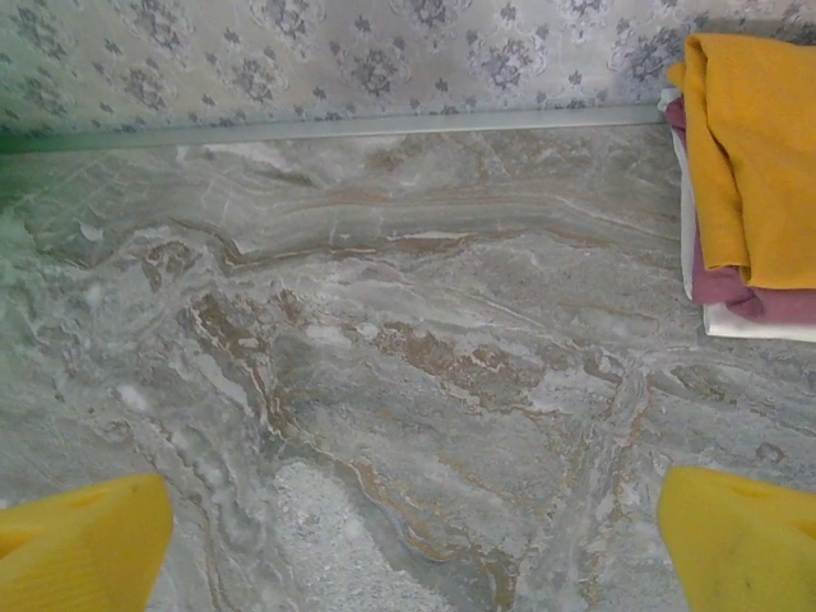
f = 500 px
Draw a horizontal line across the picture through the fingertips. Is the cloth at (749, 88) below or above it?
In the picture, the cloth at (749, 88) is above the fingertips.
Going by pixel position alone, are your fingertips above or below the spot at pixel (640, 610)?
In the picture, the fingertips are above the spot at pixel (640, 610).
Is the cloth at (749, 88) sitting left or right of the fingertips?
Going by the photo, right.
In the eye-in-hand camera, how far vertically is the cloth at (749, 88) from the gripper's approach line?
Around 6.3 centimeters up, I think.
